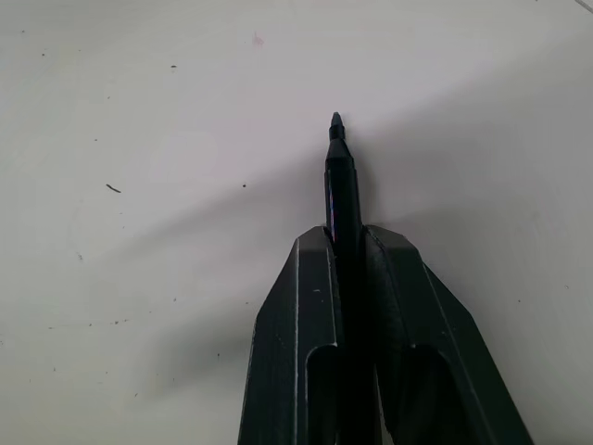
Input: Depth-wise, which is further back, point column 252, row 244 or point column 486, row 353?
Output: Point column 252, row 244 is farther.
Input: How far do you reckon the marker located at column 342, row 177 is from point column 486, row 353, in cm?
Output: About 5.4 cm.
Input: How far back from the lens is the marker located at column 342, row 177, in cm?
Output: Roughly 9.8 cm from the viewpoint.
